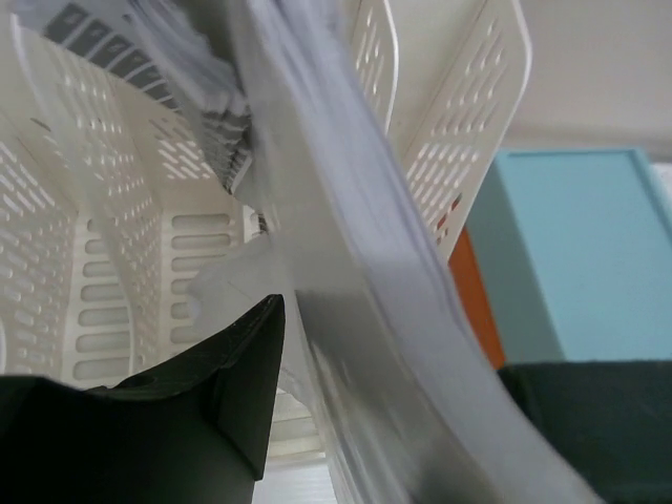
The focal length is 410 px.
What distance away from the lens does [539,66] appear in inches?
17.48

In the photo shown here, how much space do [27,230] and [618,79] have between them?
24.35 inches

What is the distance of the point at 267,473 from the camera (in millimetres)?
355

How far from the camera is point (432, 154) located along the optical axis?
33.6 cm

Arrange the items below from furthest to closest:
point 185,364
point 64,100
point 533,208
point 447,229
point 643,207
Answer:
point 643,207 → point 533,208 → point 447,229 → point 64,100 → point 185,364

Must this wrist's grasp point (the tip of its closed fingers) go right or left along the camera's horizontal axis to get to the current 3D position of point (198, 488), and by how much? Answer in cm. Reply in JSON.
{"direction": "left", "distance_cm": 1.8}

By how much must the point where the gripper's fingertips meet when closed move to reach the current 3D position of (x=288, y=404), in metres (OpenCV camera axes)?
(-0.041, 0.119, 0.228)

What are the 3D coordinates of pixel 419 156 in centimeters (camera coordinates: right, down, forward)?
(7.1, -8.8, 36.0)

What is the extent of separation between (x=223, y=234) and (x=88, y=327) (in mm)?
149

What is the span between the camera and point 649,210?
353 millimetres

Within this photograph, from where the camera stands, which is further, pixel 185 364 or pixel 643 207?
pixel 643 207

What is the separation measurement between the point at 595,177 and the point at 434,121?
6.19 inches

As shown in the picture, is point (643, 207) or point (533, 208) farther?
point (643, 207)

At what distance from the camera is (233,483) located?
83 mm

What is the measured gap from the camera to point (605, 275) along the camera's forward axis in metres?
0.318

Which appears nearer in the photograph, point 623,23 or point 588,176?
point 588,176

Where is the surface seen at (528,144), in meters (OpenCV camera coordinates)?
(0.254, -0.152, 0.546)

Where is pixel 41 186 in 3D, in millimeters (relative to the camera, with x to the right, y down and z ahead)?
(-247, -59, 337)

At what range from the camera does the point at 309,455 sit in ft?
1.201

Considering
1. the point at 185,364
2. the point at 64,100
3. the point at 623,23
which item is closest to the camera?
the point at 185,364

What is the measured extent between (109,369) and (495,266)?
0.348 meters

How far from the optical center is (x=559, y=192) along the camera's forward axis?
13.41 inches

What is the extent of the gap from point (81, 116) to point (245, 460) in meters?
0.213

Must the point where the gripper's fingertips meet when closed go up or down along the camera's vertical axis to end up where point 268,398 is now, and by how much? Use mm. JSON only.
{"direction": "down", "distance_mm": 24}

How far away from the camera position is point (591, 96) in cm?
49.5

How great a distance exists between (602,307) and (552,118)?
0.320 m

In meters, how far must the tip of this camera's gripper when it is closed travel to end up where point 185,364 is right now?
0.071
